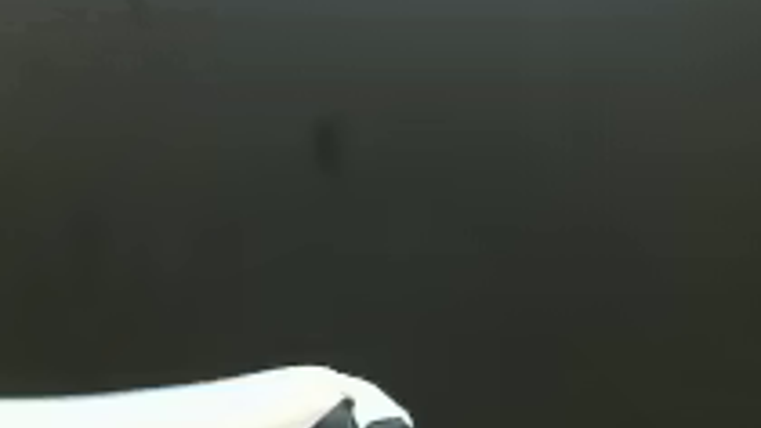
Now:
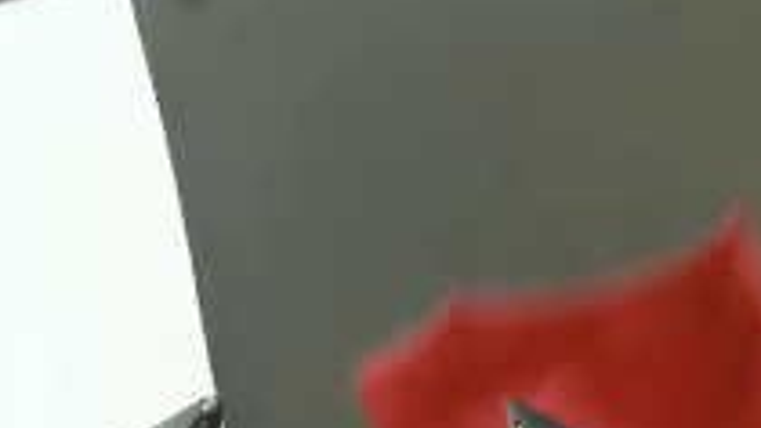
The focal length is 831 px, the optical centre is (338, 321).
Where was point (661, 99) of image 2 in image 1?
out of view
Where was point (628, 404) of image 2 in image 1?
out of view
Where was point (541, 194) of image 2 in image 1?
out of view
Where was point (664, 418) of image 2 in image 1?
out of view
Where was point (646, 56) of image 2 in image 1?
out of view
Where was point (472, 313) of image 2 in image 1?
out of view
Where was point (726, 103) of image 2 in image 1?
out of view
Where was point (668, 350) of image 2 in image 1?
out of view
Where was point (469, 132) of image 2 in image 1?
out of view
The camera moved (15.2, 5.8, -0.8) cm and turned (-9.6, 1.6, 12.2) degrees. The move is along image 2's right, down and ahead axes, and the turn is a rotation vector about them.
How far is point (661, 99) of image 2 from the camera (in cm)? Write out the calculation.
Same point in image 1: out of view, so can't triangulate
Depth ≈ 36.9 cm
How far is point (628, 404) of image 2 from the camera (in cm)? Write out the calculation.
Same point in image 1: out of view, so can't triangulate
Depth ≈ 35.3 cm
